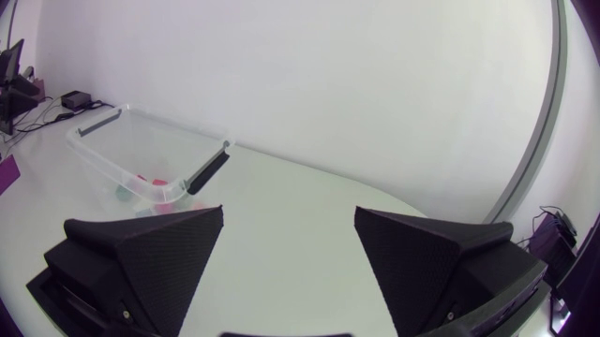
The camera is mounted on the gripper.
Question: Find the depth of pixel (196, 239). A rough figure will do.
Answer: 3 in.

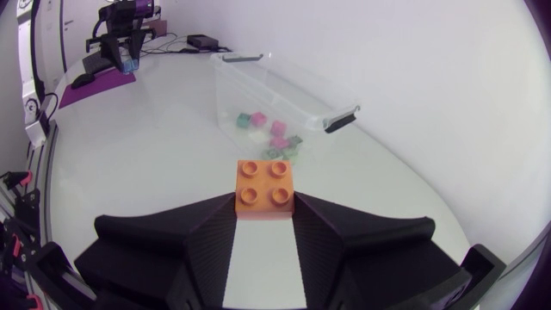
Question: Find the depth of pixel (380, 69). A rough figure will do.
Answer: 20 in.

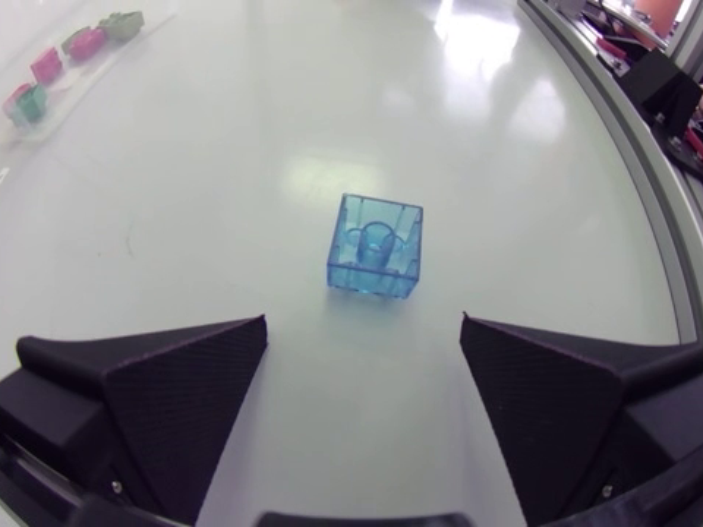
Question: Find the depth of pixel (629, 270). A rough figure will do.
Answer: 6 in.

